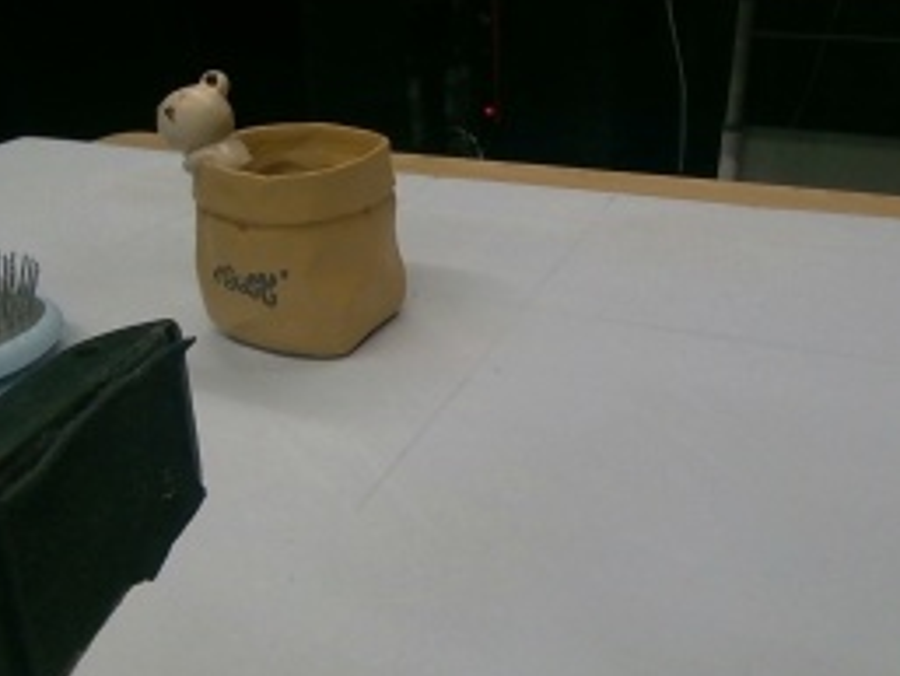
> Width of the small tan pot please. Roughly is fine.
8 centimetres
